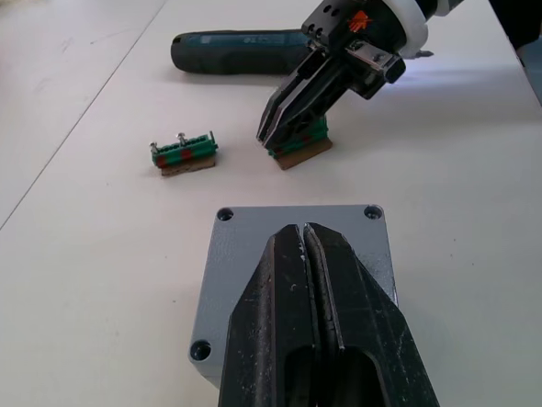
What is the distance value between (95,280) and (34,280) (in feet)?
0.144

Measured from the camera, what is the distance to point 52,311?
0.209 m

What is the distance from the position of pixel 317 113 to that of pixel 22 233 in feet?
0.731

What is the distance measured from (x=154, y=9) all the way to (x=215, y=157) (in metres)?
0.324

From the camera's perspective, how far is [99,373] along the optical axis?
7.20 inches

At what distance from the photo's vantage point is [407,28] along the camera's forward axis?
8.52 inches

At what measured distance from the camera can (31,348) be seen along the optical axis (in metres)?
0.197

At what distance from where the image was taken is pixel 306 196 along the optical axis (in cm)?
24.2

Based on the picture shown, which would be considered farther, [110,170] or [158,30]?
[158,30]

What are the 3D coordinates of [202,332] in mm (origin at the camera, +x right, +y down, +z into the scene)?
(-25, 47, 130)

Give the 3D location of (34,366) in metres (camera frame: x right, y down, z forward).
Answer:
(-0.129, 0.089, 0.191)

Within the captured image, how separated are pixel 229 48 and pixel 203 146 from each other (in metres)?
0.111

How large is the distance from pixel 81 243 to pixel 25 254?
0.040 meters

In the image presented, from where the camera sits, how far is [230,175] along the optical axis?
26.1 centimetres

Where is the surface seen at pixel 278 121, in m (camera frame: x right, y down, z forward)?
(0.005, -0.054, 0.241)

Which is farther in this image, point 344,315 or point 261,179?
point 261,179

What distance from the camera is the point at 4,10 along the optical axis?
54.1 centimetres

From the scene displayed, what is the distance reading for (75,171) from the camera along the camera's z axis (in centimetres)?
28.1

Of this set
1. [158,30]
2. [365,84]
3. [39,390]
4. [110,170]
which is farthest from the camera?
[158,30]

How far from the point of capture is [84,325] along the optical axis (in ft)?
0.660

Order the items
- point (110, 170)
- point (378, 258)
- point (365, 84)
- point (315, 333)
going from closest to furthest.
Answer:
1. point (315, 333)
2. point (378, 258)
3. point (365, 84)
4. point (110, 170)

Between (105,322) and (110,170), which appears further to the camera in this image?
(110,170)

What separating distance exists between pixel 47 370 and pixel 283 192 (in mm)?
171
